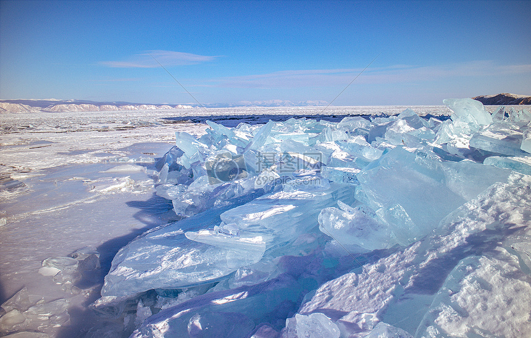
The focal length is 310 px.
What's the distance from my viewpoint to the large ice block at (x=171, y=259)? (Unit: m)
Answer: Roughly 2.20 m.
